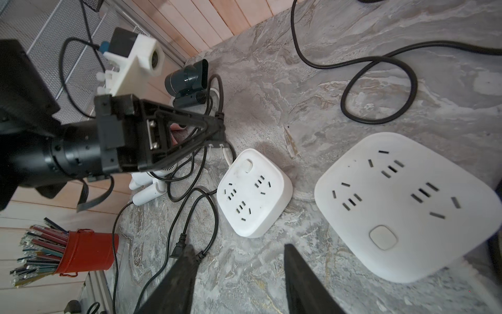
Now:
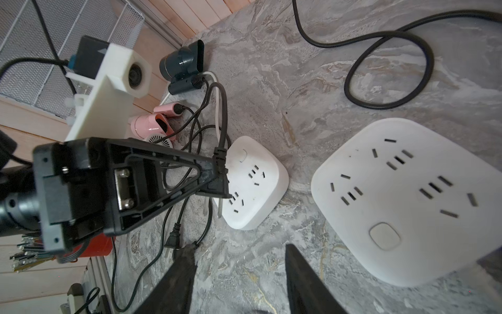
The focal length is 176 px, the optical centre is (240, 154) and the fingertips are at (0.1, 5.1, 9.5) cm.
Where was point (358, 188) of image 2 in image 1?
[357, 195]
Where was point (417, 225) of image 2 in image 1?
[410, 226]
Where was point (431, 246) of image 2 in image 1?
[424, 244]
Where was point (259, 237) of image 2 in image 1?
[266, 244]
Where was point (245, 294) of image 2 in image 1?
[253, 301]
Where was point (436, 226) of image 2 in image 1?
[427, 226]
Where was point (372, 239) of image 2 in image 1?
[372, 240]
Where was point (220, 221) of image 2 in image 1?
[227, 230]
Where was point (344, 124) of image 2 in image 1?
[342, 138]
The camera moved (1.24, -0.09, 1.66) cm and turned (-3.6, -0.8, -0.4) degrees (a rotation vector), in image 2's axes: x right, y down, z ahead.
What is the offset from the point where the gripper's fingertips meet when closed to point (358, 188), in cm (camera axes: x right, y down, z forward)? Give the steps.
Match in image 1: (357, 195)
Lens distortion: small
Corrected for the turn = (357, 195) rotated by (3.6, 0.8, 0.4) degrees = (359, 185)
Shift in y = 185 − 188 = -3 px, too small to triangulate
Depth ≈ 14.6 cm
Right of the camera ≈ 9.8 cm
Down from the camera ≈ 2.6 cm
From the fingertips = (right, down, depth) − fingertips = (9.8, 2.6, 14.6) − (0.1, 5.1, 9.5) = (9.7, -2.5, 5.1) cm
Between the fingers? no
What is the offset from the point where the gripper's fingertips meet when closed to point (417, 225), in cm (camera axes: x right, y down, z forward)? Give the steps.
Match in image 1: (410, 226)
Lens distortion: small
Corrected for the turn = (410, 226) rotated by (3.6, 0.8, 0.4) degrees = (410, 215)
Shift in y = 215 − 225 = -10 px
Pixels from centre = 215 − 154 = 61 px
Depth = (focal length × move down − pixels from centre × move ahead) ÷ shift = (176 × (-0.09) − 61 × 1.66) ÷ (-10) = (-15.84 − 101.26) ÷ (-10) = -117.1 ÷ (-10) = 11.7 cm
Right of the camera ≈ 11.8 cm
Down from the camera ≈ 4.4 cm
From the fingertips = (right, down, depth) − fingertips = (11.8, 4.4, 11.7) − (0.1, 5.1, 9.5) = (11.7, -0.7, 2.2) cm
Between the fingers? no
